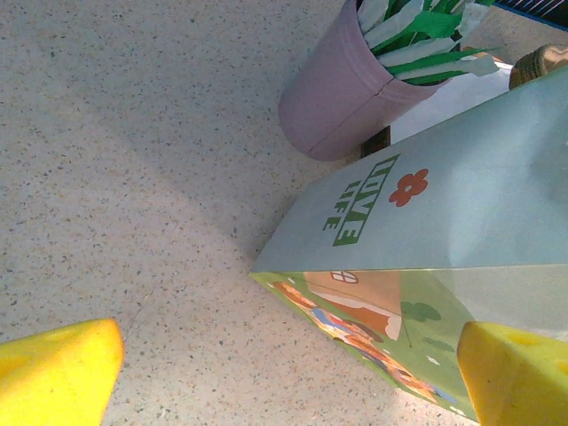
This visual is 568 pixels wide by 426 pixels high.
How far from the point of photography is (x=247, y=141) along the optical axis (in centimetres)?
36.6

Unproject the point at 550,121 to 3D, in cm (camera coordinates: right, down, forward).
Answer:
(9.5, -3.2, 12.1)

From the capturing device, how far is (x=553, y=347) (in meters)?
0.073

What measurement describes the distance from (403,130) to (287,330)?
26.2cm

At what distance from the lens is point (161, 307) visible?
0.302 m

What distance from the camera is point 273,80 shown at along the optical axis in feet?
1.295

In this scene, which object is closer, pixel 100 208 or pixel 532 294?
pixel 532 294

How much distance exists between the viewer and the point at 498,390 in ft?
0.251

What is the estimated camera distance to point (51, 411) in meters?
0.068

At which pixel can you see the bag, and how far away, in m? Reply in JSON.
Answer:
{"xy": [444, 204], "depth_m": 0.139}

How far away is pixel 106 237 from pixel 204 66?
20.3 cm

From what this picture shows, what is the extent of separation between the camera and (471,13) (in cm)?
20.3

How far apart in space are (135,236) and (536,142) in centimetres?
29.3

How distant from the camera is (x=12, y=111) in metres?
0.293

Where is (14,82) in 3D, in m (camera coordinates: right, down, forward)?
(-0.235, -0.114, 0.299)

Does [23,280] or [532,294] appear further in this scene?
[23,280]

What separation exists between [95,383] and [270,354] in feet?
0.863

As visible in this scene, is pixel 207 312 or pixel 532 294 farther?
pixel 207 312
